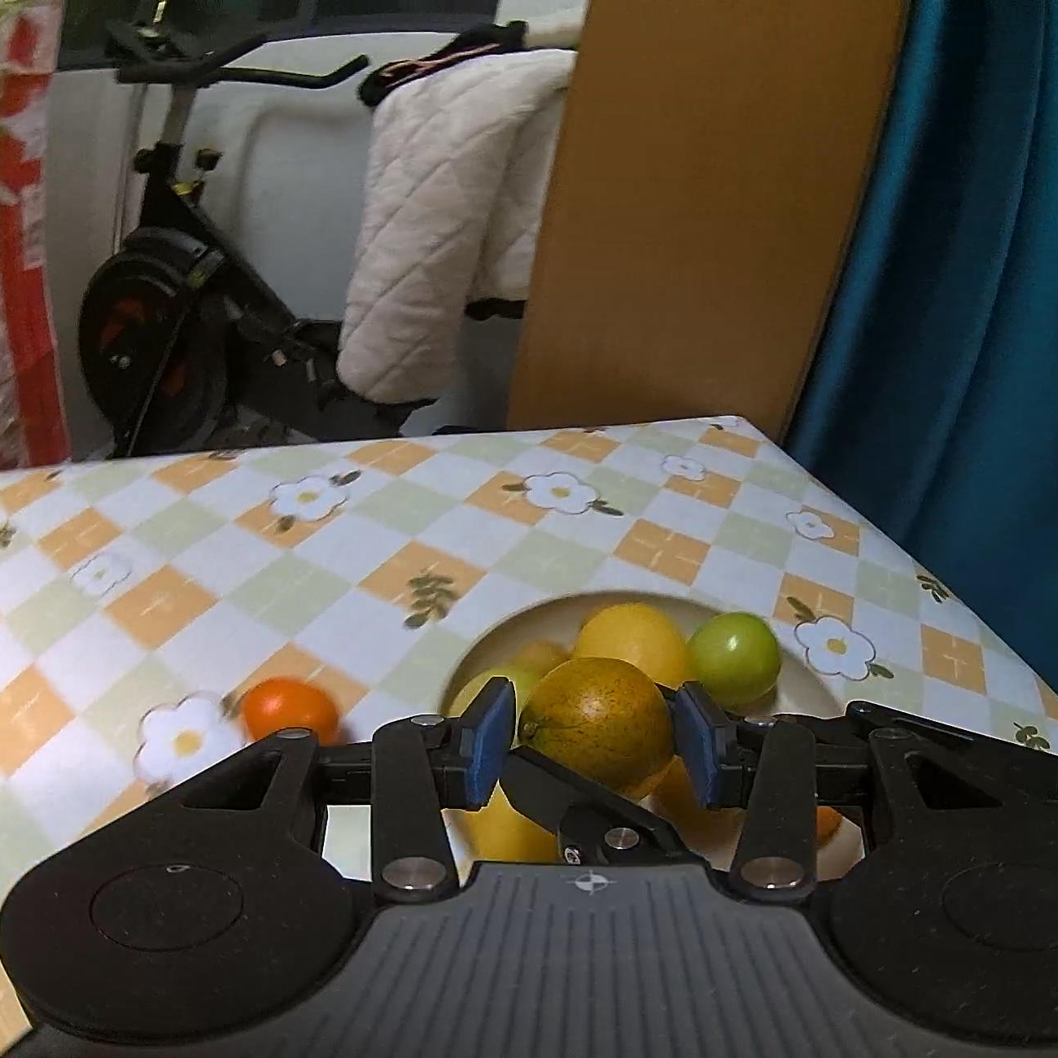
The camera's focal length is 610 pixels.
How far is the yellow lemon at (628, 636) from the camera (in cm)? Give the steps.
True span ≈ 4.7 cm
Endpoints: (584, 624), (689, 653)
Span in pixels = √((689 − 584)² + (653 − 624)²) = 109 px
Distance = focal length × true span ÷ span in pixels = 610 × 4.7 ÷ 109 = 26.3 cm
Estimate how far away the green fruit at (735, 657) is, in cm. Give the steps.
True span ≈ 4.6 cm
Endpoints: (709, 619), (762, 697)
Span in pixels = √((762 − 709)² + (697 − 619)²) = 94 px
Distance = focal length × true span ÷ span in pixels = 610 × 4.6 ÷ 94 = 29.9 cm
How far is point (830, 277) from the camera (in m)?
0.55
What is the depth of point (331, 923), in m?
0.05
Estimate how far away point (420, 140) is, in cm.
62.0
